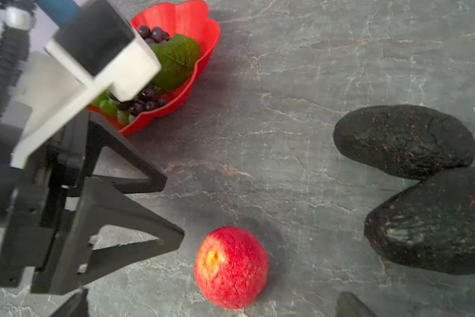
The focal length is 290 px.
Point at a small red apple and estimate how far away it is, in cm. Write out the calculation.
Pixel: (230, 268)
Edges: (196, 256), (266, 279)
Size in the image = √((266 - 196)² + (279 - 256)²) = 74 px
Real size ≈ 5.3 cm
Distance = focal length × real size / size in the image = 290 × 5.3 / 74 = 20.8 cm
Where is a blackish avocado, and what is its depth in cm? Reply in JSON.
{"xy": [465, 222], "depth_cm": 15.9}
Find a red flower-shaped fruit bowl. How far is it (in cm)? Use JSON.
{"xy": [183, 17], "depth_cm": 44.4}
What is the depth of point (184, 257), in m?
0.269
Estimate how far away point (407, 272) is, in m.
0.201
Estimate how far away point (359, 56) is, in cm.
32.0
